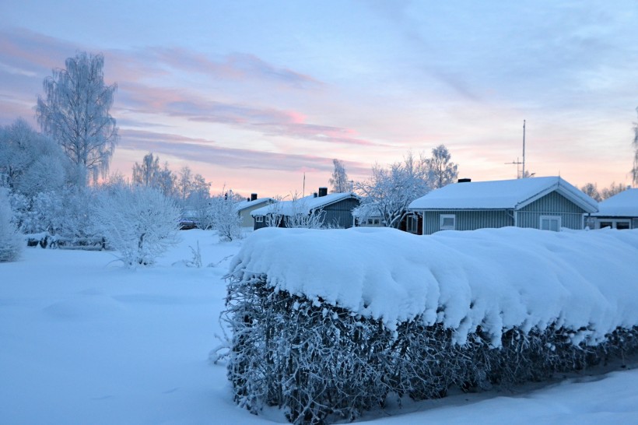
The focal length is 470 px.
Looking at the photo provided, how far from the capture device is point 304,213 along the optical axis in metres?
24.9

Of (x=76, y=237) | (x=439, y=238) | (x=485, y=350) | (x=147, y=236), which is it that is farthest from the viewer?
(x=76, y=237)

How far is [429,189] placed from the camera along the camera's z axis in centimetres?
3750

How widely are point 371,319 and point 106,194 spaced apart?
23.1 meters

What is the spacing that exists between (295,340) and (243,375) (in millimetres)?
845

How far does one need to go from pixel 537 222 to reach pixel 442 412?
783 inches

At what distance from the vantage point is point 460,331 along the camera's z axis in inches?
169

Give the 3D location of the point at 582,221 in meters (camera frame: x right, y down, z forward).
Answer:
(13.03, 0.44, 23.12)

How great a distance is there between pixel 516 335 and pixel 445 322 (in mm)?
998

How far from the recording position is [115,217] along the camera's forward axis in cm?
1725

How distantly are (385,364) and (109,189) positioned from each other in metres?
30.3

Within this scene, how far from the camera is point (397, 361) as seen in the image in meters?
4.14

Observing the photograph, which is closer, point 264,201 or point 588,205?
point 588,205

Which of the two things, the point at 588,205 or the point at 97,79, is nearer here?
the point at 588,205

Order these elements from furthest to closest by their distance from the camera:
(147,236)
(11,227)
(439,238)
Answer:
(11,227) > (147,236) > (439,238)

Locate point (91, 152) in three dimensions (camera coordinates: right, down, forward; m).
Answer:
(-18.33, -4.86, 37.66)

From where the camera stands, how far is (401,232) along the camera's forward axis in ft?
17.7

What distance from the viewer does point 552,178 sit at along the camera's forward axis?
21828mm

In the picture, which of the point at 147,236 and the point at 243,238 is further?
the point at 243,238

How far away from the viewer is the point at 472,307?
174 inches

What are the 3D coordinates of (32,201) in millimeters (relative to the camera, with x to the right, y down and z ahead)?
(-19006, -696, 30984)

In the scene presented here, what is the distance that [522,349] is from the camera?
4688mm

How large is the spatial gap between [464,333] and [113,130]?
3942 centimetres
